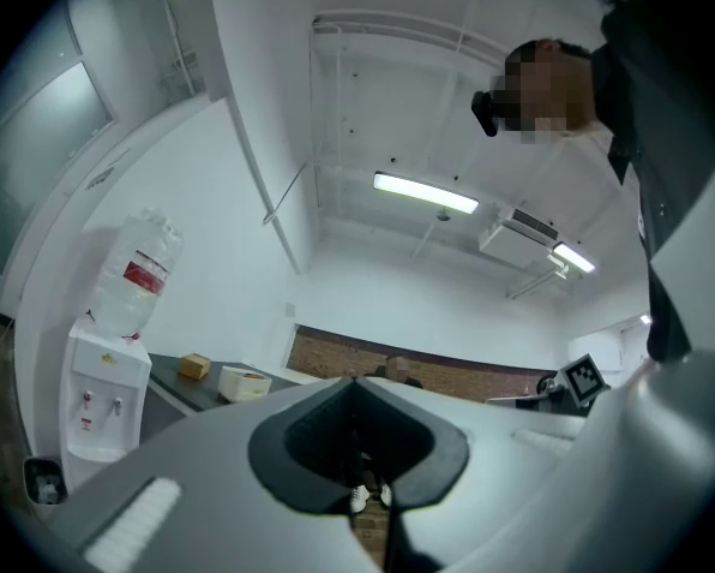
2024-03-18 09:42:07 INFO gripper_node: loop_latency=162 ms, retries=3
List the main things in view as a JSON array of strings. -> ["water dispenser", "water bottle", "waste bin", "small brown box", "white box", "ceiling lights", "air conditioner", "black-and-white square marker", "gripper", "people"]
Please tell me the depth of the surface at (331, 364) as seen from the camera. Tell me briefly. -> In camera coordinates, the surface at (331, 364) has a depth of 2.43 meters.
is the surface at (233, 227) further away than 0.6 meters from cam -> yes
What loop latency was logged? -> 162 ms
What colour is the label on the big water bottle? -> Red
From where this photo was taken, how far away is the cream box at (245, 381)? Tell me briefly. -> The range from the camera to the cream box at (245, 381) is 0.59 meters.
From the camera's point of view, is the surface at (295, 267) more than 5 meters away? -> no
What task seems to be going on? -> Someone seems to be testing or operating a gripper in a room, but no object is clearly being handled.
